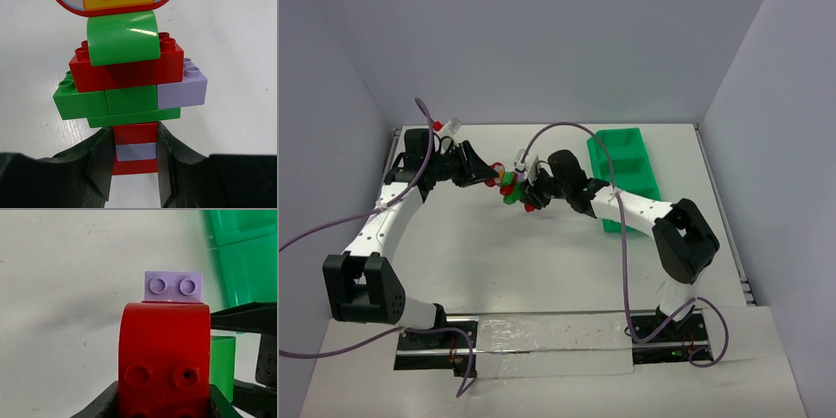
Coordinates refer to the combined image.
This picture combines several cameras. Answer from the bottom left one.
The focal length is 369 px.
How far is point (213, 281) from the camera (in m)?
0.502
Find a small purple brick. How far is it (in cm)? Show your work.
Location: (173, 285)
Opposite edges: (145, 285), (202, 287)
Span in the image = sqrt((202 - 145)^2 + (287 - 285)^2) = 57 px
Actual span: about 3.1 cm
Distance from the camera = focal length * actual span / span in the image = 369 * 3.1 / 57 = 20.1 cm
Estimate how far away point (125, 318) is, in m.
0.131
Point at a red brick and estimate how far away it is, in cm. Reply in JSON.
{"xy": [164, 380], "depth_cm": 12.8}
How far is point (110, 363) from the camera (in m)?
0.388
